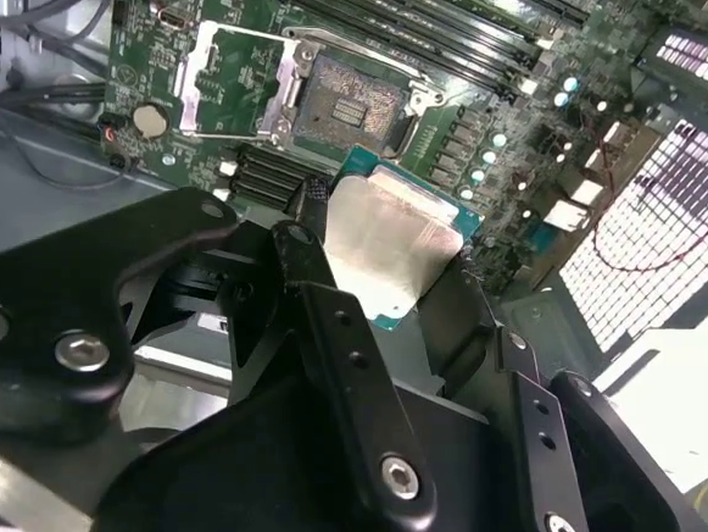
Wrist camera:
Any cpu cover in view? True or false?

True

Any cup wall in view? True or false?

False

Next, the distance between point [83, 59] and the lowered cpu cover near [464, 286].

No lowered cpu cover in this image

What's the length of the vector from point [584, 413] to point [466, 103]?

~9 in

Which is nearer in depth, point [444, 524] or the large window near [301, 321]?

No large window in this image

